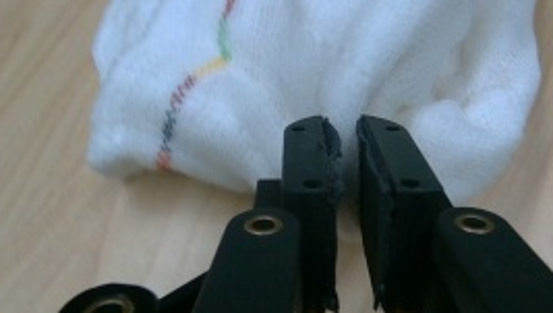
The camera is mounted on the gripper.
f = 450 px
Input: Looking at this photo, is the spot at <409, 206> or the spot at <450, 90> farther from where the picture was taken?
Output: spot at <450, 90>
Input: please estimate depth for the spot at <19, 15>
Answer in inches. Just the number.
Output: 8.5
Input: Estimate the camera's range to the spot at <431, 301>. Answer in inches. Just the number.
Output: 3.1
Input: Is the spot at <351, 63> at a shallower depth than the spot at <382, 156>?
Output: no
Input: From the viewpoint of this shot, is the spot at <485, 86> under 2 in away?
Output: no
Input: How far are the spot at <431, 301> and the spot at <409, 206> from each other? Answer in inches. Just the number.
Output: 0.7
